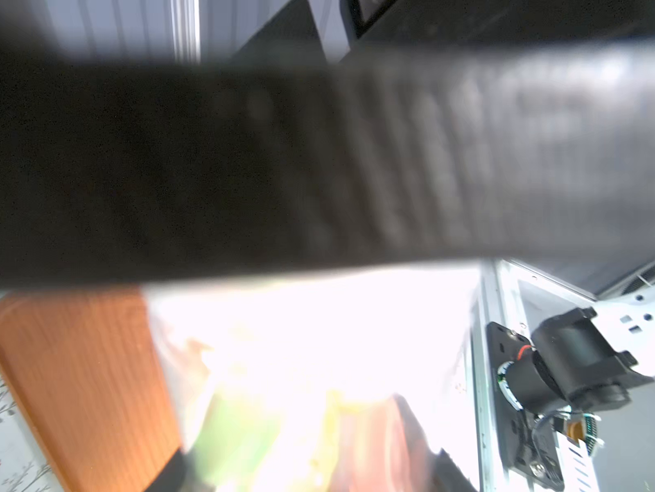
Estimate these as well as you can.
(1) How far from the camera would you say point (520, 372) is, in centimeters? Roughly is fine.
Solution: Looks like 39 cm.
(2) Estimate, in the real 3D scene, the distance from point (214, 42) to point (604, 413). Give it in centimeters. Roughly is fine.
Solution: It's about 92 cm.
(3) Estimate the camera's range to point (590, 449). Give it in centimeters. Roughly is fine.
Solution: I'd say 40 cm.
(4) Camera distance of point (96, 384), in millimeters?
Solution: It's roughly 262 mm from the lens.
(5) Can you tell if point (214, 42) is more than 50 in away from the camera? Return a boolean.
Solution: false
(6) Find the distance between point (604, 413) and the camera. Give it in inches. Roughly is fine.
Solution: I'd estimate 17 in.
